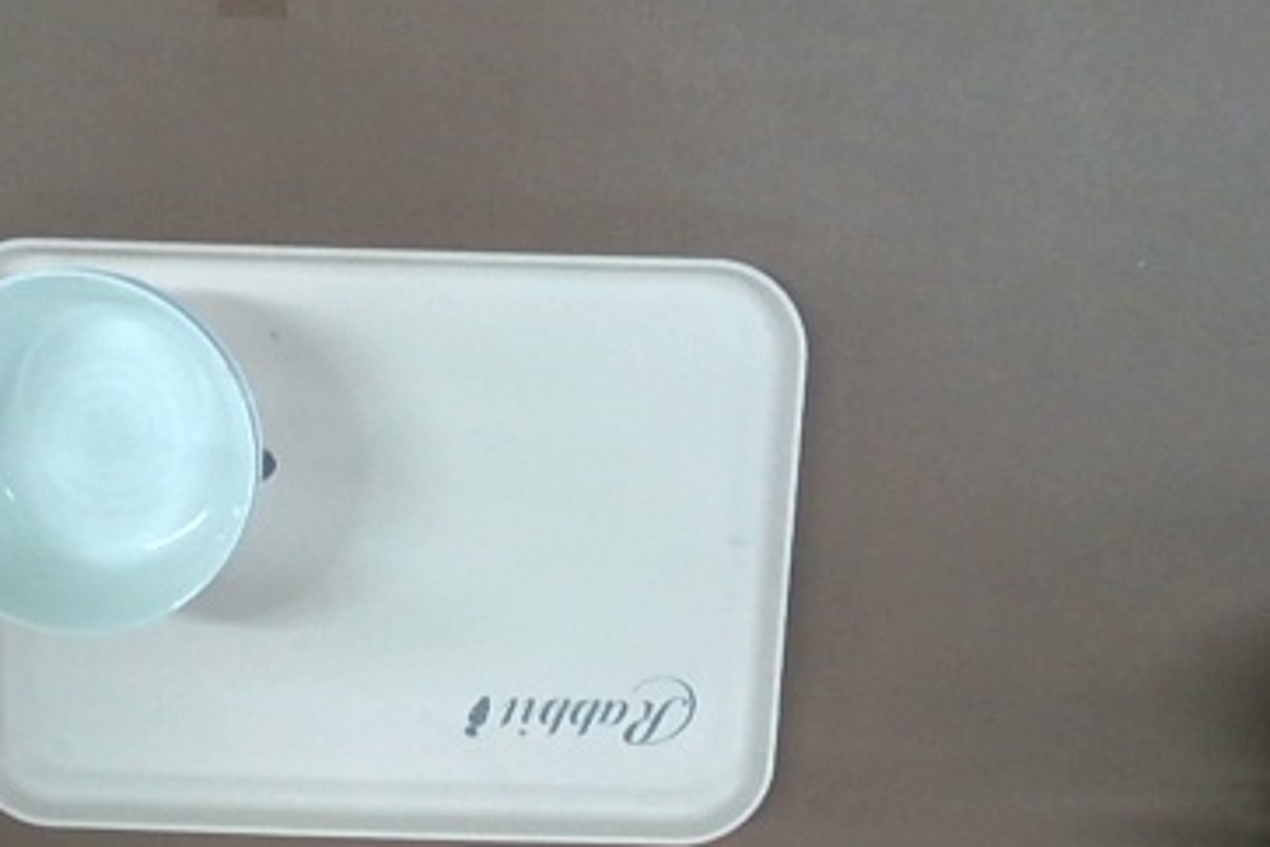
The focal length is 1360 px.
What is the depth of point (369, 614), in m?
0.506
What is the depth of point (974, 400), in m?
0.491
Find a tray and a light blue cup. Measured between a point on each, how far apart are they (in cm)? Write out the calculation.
Tray: pixel (491, 621), depth ≈ 50.7 cm
Light blue cup: pixel (71, 421), depth ≈ 47.0 cm
Difference in the image plane ≈ 16.3 cm
Depth difference = 50.7 - 47.0 = 3.7 cm
Total distance = √(difference in the image plane² + depth difference²) = √(16.3² + 3.7²) = 16.7 cm
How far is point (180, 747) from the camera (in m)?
0.517
